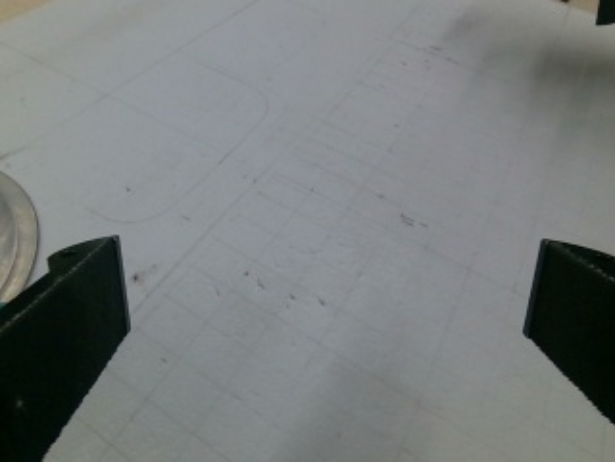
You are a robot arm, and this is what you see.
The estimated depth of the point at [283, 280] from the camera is 204 millimeters.
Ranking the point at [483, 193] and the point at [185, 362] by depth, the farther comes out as the point at [483, 193].
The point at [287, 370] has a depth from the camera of 177 millimeters.
